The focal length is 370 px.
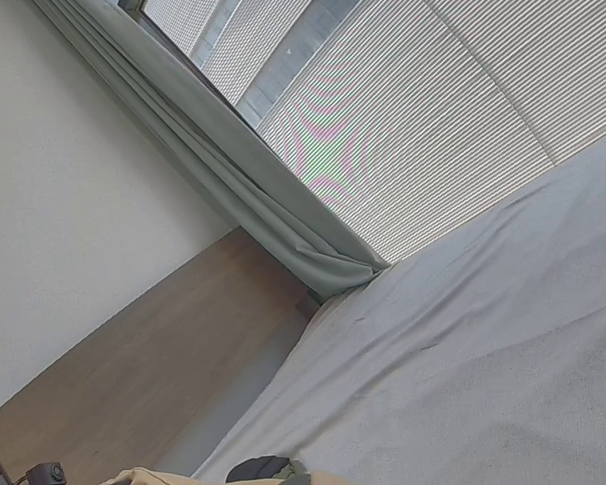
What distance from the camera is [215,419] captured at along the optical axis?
1.02 metres

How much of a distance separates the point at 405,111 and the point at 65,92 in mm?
1397

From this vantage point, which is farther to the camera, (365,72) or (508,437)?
(365,72)

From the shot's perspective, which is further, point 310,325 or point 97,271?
point 310,325

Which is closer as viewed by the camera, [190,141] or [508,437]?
[508,437]

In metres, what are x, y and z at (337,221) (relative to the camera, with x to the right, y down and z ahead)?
(0.124, -0.076, 1.320)

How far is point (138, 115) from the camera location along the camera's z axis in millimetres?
1440

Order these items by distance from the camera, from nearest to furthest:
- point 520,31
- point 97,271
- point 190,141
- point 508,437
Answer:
1. point 508,437
2. point 520,31
3. point 97,271
4. point 190,141

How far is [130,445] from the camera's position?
0.84 metres

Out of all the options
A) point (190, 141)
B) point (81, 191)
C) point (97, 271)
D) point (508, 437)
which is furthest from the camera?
point (190, 141)

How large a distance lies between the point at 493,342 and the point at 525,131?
2.705 ft

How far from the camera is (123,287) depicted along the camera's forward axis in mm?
1129

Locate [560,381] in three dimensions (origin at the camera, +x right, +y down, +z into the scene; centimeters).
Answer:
(27.7, 14.2, 32.2)

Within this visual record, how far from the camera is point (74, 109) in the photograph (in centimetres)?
137.7

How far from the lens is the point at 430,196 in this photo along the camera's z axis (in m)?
1.23

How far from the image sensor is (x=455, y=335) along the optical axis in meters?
0.58

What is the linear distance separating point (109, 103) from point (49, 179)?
0.53m

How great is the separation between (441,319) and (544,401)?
1.123 ft

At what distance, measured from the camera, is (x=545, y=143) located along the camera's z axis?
0.99 m

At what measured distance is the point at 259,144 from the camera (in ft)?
4.30

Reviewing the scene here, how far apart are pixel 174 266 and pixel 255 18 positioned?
3.144ft

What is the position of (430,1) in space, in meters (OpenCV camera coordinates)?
(0.379, -0.740, 0.989)

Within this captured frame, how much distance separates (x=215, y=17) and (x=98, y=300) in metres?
1.14
